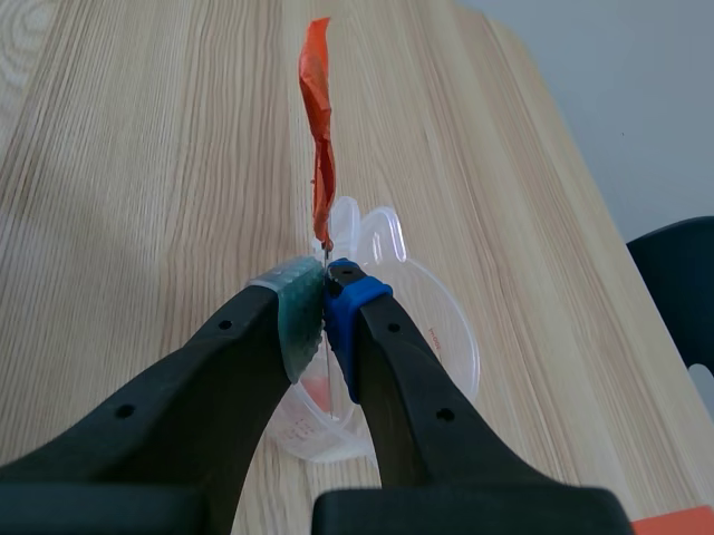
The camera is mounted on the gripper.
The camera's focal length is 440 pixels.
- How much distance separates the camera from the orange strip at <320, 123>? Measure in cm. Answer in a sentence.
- Its depth is about 11 centimetres.
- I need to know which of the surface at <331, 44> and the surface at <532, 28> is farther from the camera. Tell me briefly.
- The surface at <532, 28>, I'd say.
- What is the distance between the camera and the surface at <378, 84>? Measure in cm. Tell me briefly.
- 44 centimetres from the camera.
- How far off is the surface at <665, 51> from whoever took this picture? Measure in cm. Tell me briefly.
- About 61 centimetres from the camera.
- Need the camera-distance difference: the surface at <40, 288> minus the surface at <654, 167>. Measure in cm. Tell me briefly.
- Approximately -48 centimetres.
